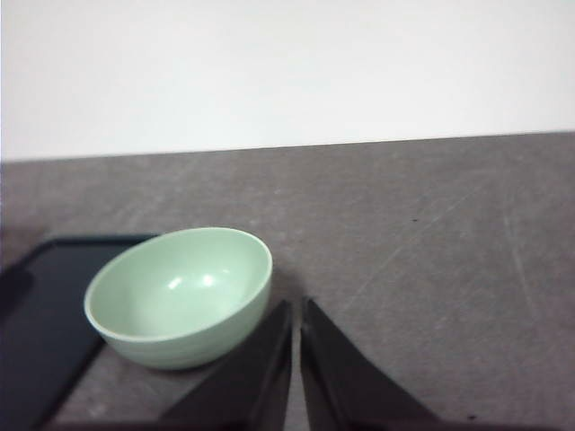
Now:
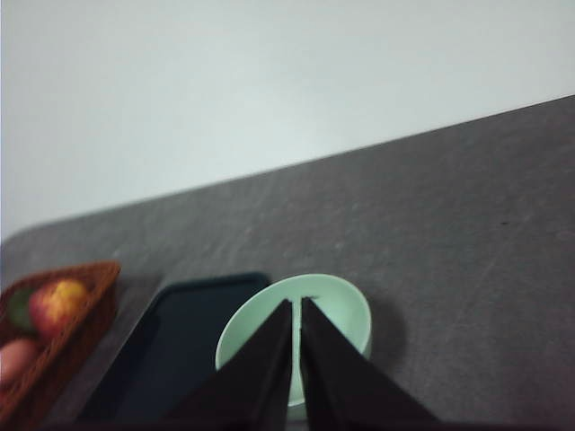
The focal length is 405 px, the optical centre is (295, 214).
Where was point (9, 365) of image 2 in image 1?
out of view
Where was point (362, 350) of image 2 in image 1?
[256, 291]
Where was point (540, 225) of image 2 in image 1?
[446, 225]
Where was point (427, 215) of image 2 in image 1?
[345, 207]
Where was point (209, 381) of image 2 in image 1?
on the gripper
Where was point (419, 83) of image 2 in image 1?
[357, 94]
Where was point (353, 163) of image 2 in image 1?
[283, 158]
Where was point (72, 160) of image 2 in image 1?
out of view
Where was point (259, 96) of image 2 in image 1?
[200, 72]
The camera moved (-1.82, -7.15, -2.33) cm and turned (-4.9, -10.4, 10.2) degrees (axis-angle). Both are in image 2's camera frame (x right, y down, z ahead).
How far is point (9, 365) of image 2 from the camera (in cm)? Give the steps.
Same point in image 1: out of view, so can't triangulate
Depth by eye ≈ 44.9 cm
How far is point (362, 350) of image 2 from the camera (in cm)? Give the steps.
Same point in image 1: (256, 291)
Lens distortion: small
With the camera's turn undone = (256, 291) rotated by (4.9, 10.4, -10.2) degrees = (340, 255)
Disparity in y = 255 - 350 = -95 px
Pixels from centre = 255 - 214 = 41 px
Depth = (focal length * move down - pixels from centre * move ahead) / disparity = (405 * (-7.15) - 41 * (-2.33)) / (-95) = (-2895.75 - (-95.53)) / (-95) = -2800.22 / (-95) = 29.5 cm
